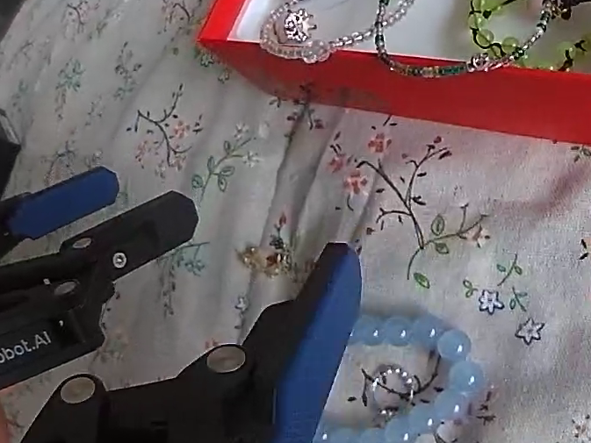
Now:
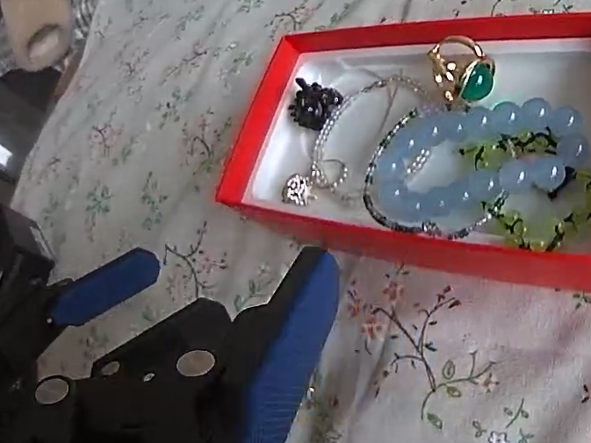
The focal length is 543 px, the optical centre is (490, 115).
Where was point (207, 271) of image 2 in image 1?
[180, 135]
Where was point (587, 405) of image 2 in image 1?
[585, 263]
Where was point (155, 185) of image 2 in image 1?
[130, 55]
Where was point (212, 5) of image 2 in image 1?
out of view
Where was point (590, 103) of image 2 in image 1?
out of view
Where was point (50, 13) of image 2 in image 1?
out of view
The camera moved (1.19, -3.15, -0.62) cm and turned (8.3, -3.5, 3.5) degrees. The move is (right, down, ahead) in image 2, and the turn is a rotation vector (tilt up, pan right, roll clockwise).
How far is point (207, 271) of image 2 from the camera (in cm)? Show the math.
Match in image 1: (180, 135)
Lens distortion: too large to triangulate
Depth by eye ≈ 27.7 cm
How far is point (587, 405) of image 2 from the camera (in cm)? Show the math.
Match in image 1: (585, 263)
Lens distortion: too large to triangulate
Depth by eye ≈ 17.3 cm
